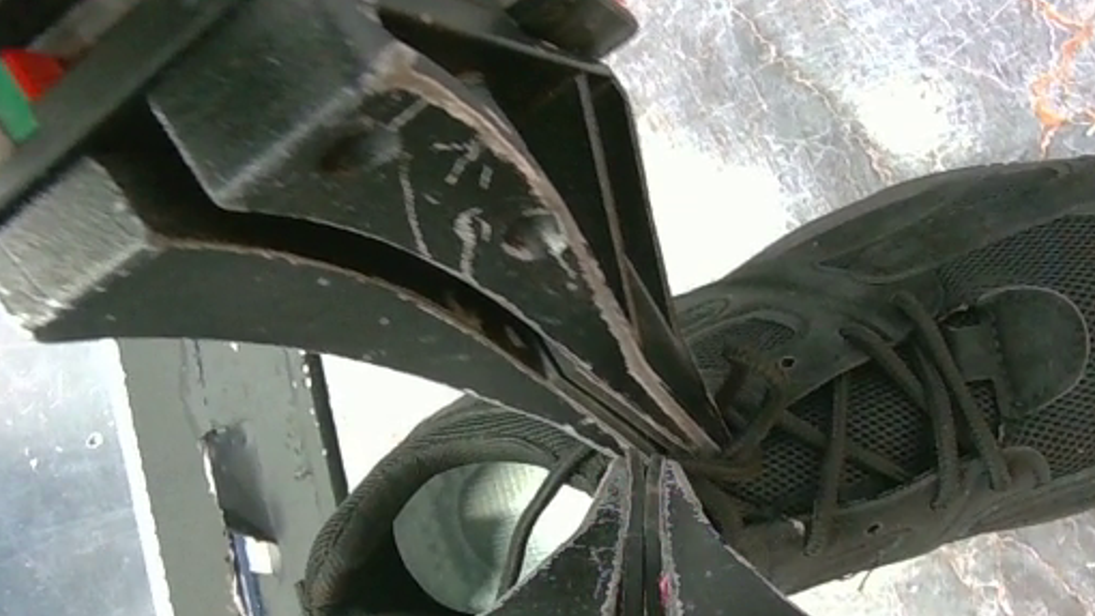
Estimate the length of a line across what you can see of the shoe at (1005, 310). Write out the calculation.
True size ≈ 9.1 cm
Edge pixels: (966, 170), (1062, 513)
Size in the image = sqrt((1062 - 966)^2 + (513 - 170)^2) = 356 px
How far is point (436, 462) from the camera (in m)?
0.226
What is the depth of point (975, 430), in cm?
18.1
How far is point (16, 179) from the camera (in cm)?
7.8
